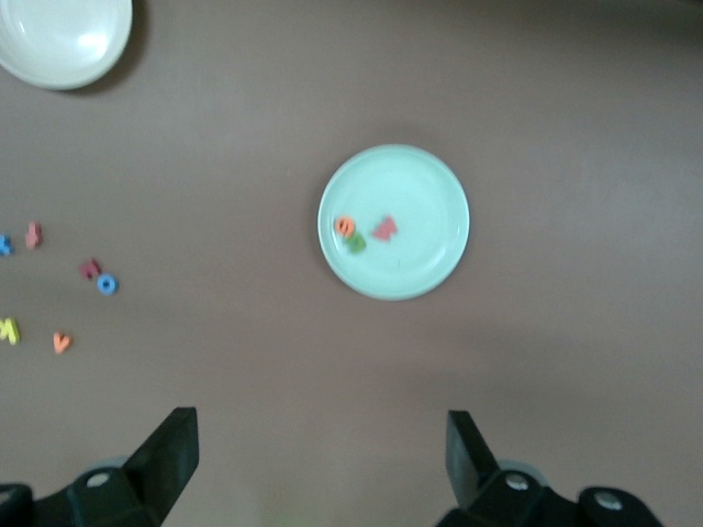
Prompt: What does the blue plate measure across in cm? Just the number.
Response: 19.9

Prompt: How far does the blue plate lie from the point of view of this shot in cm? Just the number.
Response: 57.2

